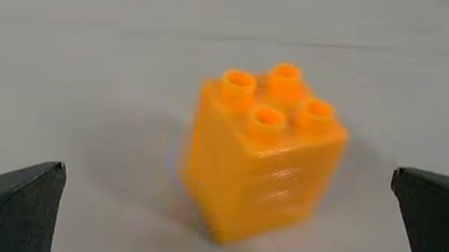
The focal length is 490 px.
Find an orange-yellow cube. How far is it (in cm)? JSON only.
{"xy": [263, 152], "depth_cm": 12.9}
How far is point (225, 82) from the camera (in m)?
0.138
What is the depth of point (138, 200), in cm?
15.5
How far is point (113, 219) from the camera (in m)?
0.148
